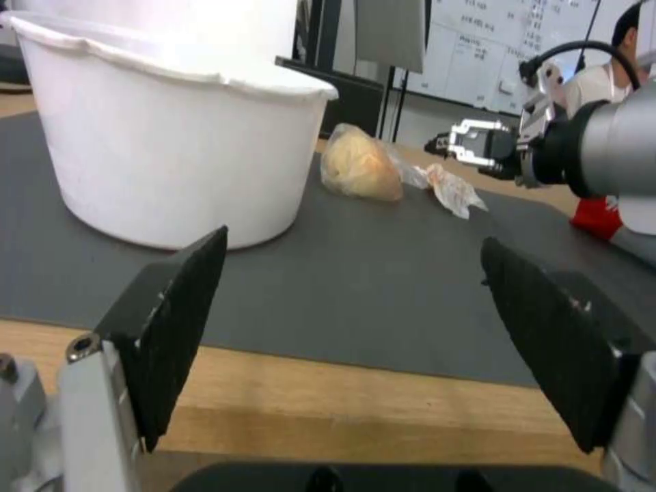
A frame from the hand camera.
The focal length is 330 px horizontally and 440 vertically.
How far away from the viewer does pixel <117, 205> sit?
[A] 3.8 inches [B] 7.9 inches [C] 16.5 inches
B
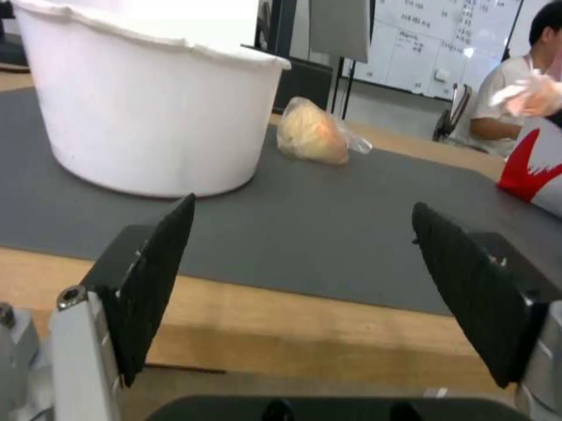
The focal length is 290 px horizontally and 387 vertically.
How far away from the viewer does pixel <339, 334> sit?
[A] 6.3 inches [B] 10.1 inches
A
